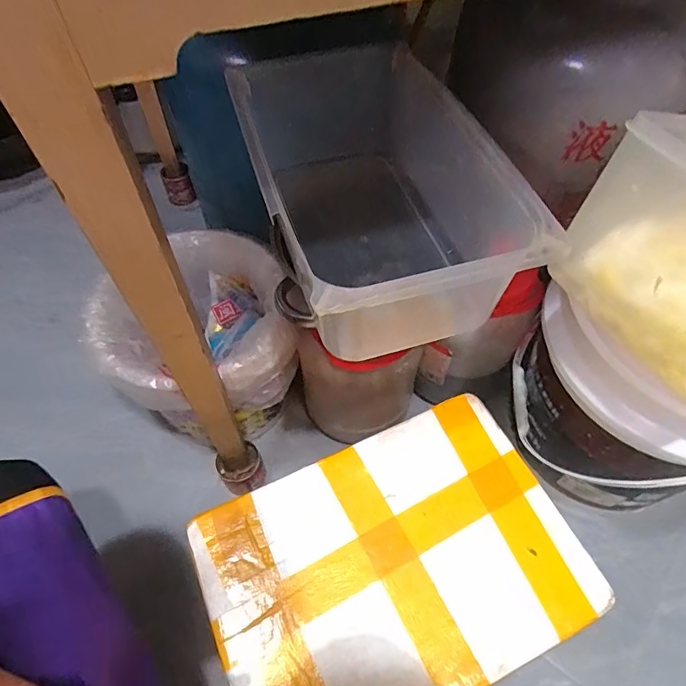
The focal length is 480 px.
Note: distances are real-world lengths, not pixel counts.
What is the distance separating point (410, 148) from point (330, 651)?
51.1cm

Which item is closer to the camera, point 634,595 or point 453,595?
point 453,595

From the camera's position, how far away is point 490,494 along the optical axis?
1.703 ft

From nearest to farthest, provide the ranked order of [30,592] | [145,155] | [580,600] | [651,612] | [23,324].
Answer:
[30,592], [580,600], [651,612], [23,324], [145,155]

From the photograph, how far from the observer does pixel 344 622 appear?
45.8cm

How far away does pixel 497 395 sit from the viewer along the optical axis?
81.6 cm

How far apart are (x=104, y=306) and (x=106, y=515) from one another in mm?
339

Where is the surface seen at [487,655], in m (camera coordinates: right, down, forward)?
(0.135, 0.292, 0.448)

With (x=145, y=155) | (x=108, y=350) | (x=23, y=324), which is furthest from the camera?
(x=145, y=155)

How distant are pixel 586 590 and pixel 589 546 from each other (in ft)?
0.87

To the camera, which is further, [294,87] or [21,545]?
[294,87]

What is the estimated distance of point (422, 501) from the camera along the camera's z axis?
51.6cm

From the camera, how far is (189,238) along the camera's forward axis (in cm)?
68.6

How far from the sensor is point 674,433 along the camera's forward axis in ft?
1.55

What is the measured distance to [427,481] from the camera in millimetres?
528

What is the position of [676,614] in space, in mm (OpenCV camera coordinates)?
(456, 373, 657)

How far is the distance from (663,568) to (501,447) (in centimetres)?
37.8

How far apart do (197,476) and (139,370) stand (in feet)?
0.79

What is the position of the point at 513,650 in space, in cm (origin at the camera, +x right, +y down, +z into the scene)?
(16.0, 28.8, 45.0)

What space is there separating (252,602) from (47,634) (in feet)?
0.57

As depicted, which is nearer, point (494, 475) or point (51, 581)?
point (51, 581)

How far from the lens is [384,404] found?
0.65m

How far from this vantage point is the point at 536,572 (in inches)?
18.94
